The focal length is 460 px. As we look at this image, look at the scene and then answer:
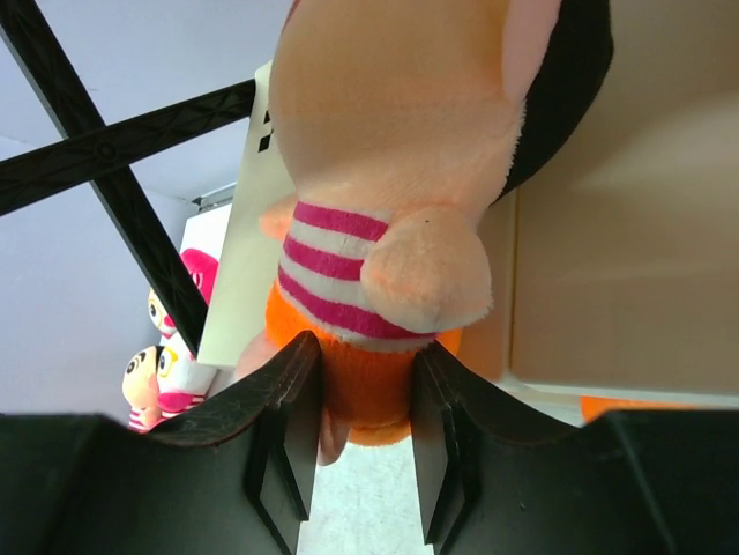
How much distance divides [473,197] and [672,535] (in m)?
0.088

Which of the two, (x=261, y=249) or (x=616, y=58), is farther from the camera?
(x=261, y=249)

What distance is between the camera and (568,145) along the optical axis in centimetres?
16.8

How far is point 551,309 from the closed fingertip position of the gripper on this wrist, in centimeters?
6.7

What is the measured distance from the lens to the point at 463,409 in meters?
0.081

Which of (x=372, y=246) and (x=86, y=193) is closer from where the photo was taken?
(x=372, y=246)

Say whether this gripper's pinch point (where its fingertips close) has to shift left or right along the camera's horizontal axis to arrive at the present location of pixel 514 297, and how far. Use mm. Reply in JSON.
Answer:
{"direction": "right", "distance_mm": 57}

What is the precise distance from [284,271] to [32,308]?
87.5 centimetres

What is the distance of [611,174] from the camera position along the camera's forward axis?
0.155 meters

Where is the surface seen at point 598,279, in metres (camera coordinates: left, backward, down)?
(-0.076, -0.148, 0.001)

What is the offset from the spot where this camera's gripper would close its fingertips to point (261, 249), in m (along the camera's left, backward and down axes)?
(0.066, -0.147, -0.036)

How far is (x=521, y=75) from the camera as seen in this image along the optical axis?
3.92 inches

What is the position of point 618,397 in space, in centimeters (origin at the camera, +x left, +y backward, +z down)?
(-7.7, -13.9, 3.7)

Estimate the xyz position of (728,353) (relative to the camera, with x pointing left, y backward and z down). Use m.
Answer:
(-0.096, -0.120, 0.021)

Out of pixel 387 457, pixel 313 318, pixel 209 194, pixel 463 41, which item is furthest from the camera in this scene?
pixel 209 194

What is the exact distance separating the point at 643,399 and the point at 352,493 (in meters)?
0.411

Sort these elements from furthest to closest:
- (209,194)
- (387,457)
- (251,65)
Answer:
(209,194) > (251,65) > (387,457)

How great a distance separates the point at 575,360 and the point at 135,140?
296 mm

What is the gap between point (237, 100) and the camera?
359 millimetres

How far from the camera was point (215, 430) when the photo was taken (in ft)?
0.221

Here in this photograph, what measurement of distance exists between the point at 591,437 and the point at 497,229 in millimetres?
149

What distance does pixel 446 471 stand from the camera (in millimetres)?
86

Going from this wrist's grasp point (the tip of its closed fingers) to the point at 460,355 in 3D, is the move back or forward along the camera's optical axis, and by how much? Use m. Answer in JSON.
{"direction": "forward", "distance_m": 0.026}

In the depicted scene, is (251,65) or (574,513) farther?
(251,65)

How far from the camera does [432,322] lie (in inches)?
3.90

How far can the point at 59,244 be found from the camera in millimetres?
832

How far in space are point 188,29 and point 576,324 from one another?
51.5 centimetres
